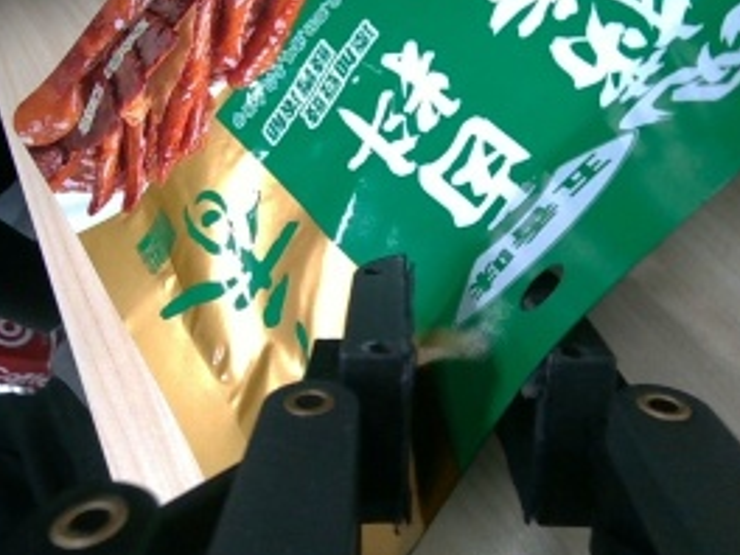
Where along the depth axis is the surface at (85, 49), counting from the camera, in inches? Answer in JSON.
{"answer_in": 8.4}
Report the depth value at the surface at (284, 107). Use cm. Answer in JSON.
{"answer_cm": 14.9}
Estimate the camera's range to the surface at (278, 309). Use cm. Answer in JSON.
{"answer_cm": 13.9}
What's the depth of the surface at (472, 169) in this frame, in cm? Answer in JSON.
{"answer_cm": 11.9}
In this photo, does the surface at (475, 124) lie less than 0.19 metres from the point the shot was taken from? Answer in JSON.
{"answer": true}
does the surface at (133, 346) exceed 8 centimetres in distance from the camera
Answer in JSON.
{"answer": true}
